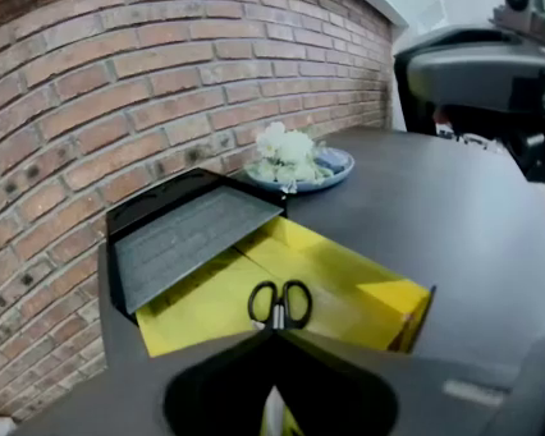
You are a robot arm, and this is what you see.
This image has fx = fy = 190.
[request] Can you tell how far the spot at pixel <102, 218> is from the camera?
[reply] approx. 355 millimetres
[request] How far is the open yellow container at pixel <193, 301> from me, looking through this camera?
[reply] approx. 203 millimetres
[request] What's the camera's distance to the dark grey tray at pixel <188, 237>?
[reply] approx. 217 millimetres
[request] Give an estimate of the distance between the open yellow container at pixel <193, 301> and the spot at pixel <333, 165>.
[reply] approx. 373 millimetres
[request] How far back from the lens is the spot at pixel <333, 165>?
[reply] approx. 412 millimetres
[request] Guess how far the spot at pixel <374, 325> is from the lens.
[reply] approx. 156 millimetres
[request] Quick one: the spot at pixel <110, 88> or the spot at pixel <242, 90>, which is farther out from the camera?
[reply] the spot at pixel <242, 90>
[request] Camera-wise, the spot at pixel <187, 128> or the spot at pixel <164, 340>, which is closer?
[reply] the spot at pixel <164, 340>
